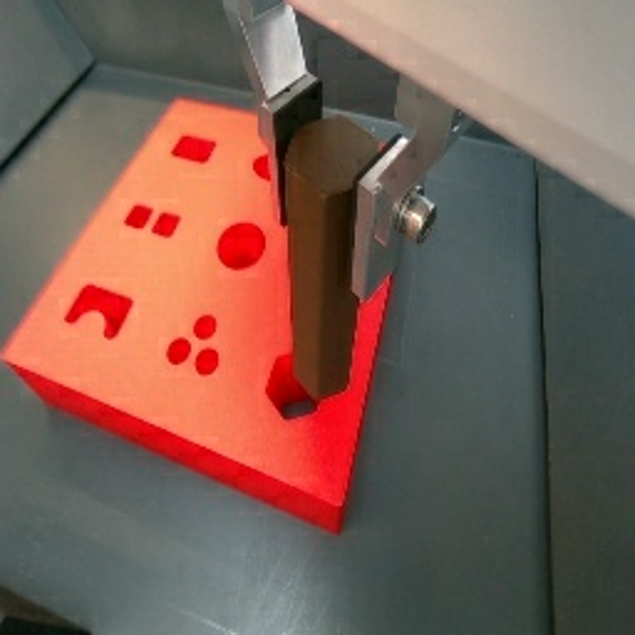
What distance separates the spot at pixel (462, 254) from the camera? About 13.3 in
What's the camera's distance to the spot at pixel (385, 465)? About 10.2 in
The spot at pixel (174, 512) is how far from the camera? About 9.8 in
What distance is the spot at pixel (507, 549) from the camera at? About 9.2 in
